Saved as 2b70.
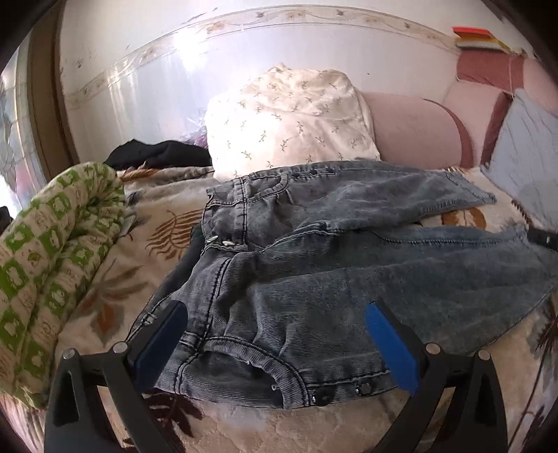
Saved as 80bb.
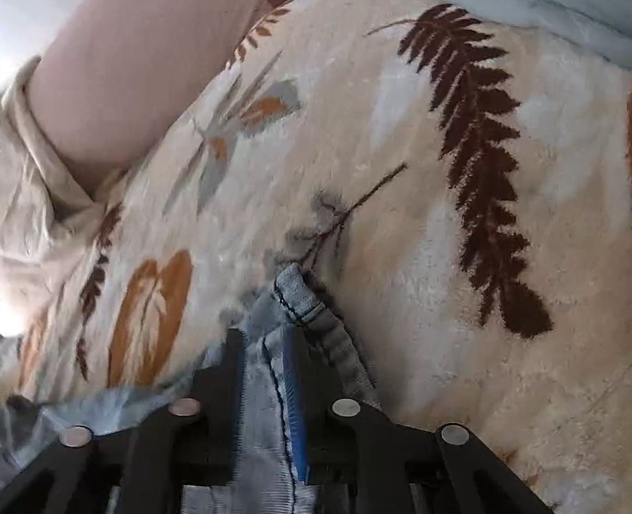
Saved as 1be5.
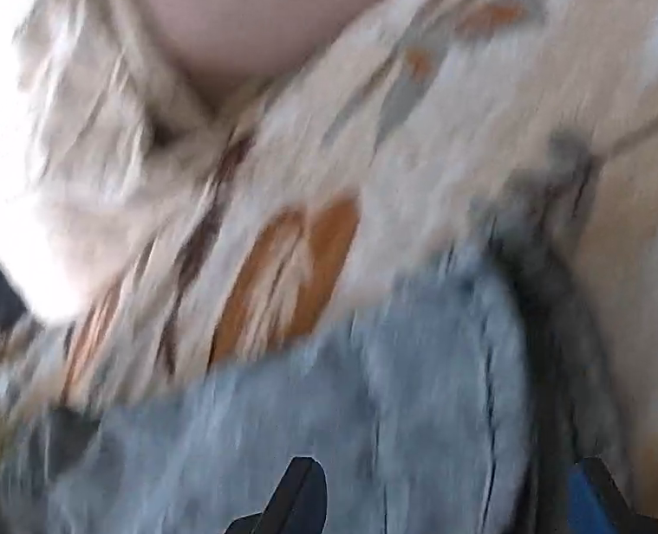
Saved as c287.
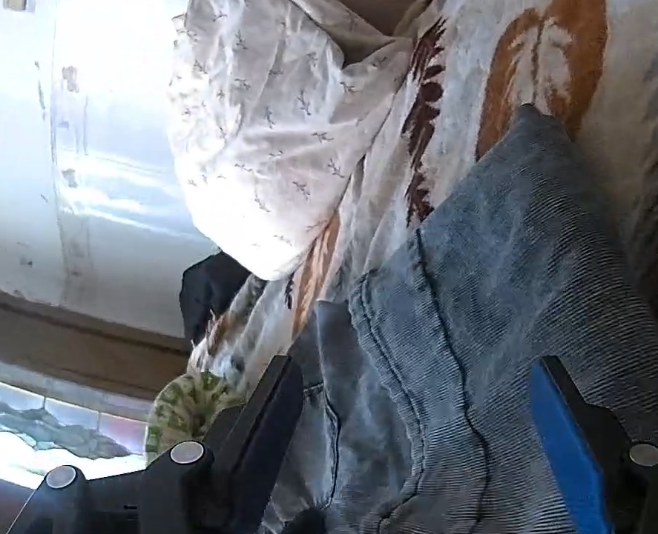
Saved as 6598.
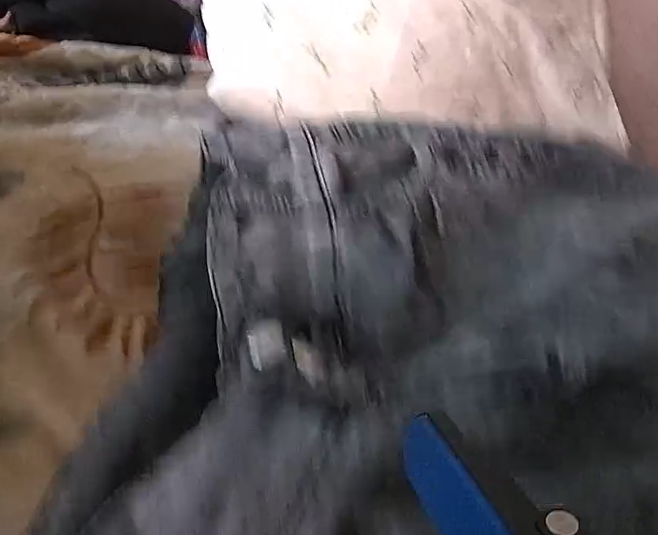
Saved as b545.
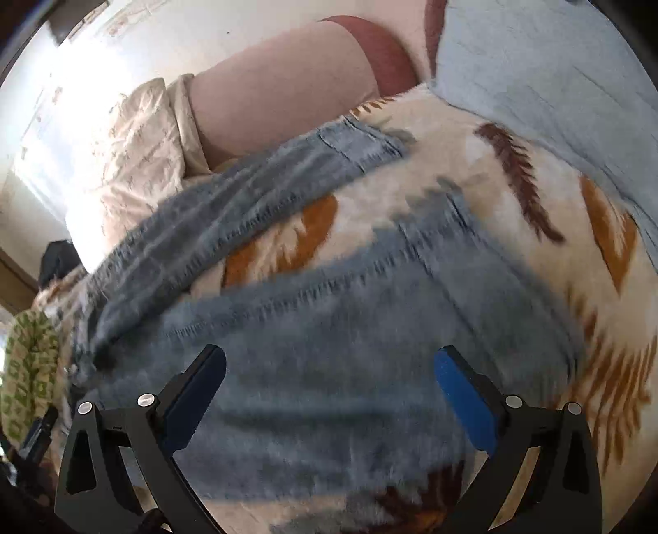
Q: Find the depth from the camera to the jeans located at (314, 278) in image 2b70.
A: Maybe 188 mm.
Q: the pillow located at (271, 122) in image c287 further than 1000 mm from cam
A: nope
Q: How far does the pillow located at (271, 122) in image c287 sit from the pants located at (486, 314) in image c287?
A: Roughly 350 mm.
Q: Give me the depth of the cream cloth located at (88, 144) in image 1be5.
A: Around 499 mm.
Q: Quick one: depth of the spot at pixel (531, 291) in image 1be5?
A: The spot at pixel (531, 291) in image 1be5 sits about 178 mm away.
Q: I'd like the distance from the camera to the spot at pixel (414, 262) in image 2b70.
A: Roughly 187 mm from the viewpoint.
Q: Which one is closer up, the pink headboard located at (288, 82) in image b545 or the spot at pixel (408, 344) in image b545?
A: That would be the spot at pixel (408, 344) in image b545.
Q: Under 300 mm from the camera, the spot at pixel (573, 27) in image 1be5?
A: yep
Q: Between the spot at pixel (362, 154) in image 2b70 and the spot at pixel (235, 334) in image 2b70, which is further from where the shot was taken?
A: My answer is the spot at pixel (362, 154) in image 2b70.
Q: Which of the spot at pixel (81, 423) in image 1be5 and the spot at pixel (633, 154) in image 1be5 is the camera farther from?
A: Looks like the spot at pixel (81, 423) in image 1be5.
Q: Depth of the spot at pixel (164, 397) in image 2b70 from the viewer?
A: Roughly 121 mm.
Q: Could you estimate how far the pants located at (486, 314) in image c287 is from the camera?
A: That's 173 mm.
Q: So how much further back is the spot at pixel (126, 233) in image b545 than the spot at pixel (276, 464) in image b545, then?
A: Something like 247 mm.
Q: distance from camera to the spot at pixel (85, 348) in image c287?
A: 1295 mm or so.
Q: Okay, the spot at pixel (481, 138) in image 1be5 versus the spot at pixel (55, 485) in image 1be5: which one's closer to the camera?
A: The spot at pixel (481, 138) in image 1be5 is closest.
